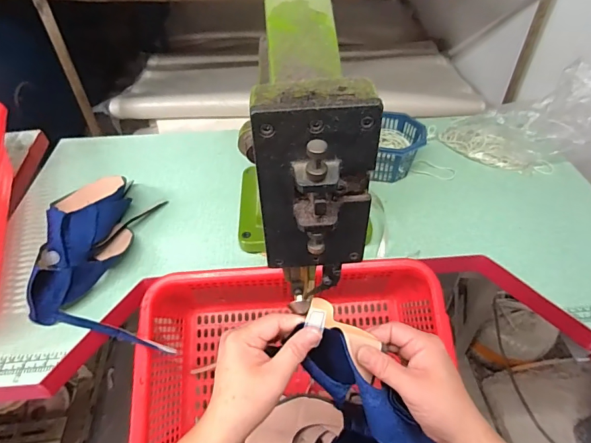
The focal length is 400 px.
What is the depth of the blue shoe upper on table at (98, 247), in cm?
56.9
